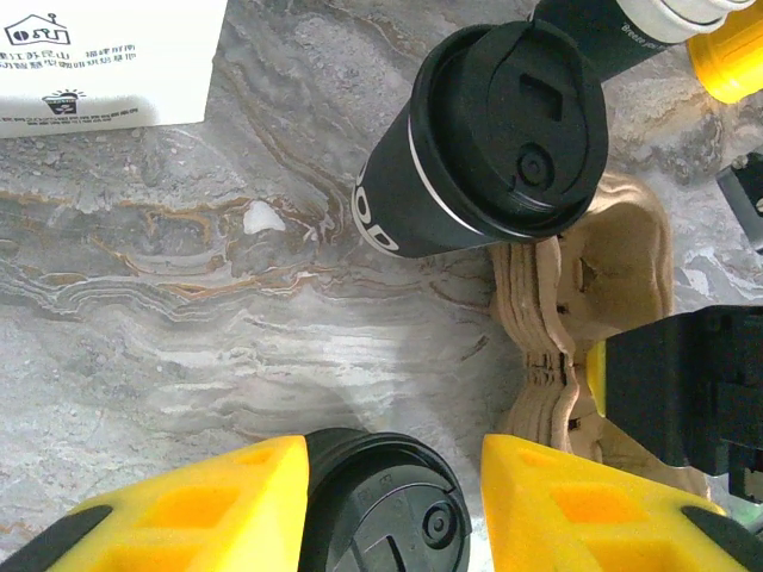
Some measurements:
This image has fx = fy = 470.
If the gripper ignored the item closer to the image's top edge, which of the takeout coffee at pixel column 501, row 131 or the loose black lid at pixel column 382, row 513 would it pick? The loose black lid.
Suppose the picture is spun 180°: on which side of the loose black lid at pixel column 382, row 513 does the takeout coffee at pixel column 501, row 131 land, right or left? Left.
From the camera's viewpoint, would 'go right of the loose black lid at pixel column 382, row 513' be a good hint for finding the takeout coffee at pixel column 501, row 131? Yes.
